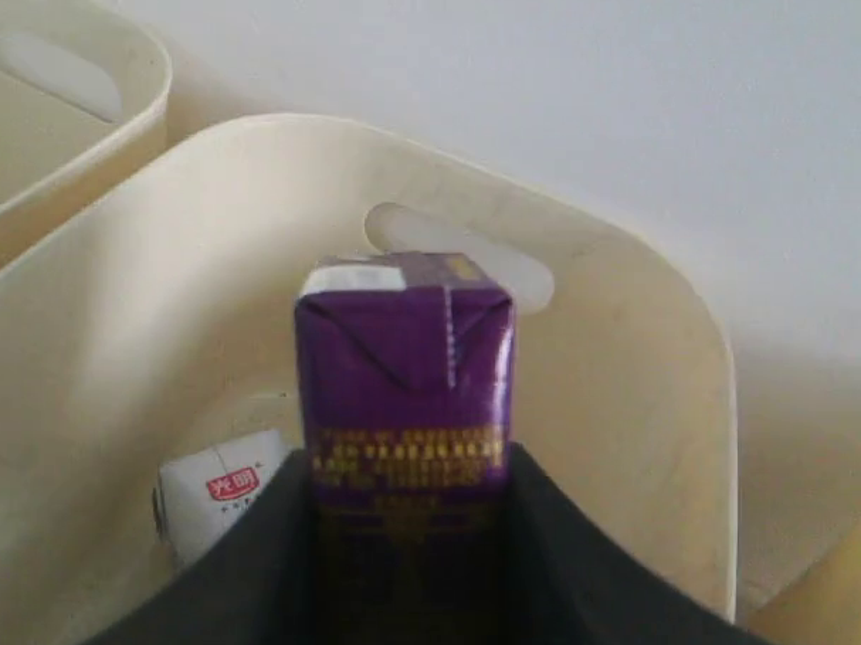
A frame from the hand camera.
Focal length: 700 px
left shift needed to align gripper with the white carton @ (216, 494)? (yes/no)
yes
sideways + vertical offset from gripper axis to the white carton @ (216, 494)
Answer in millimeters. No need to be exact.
63 millimeters to the left and 70 millimeters down
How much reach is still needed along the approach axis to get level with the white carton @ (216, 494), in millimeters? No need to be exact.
roughly 101 millimeters
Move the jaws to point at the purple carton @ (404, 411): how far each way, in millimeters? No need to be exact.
0 millimeters to the right and 31 millimeters up
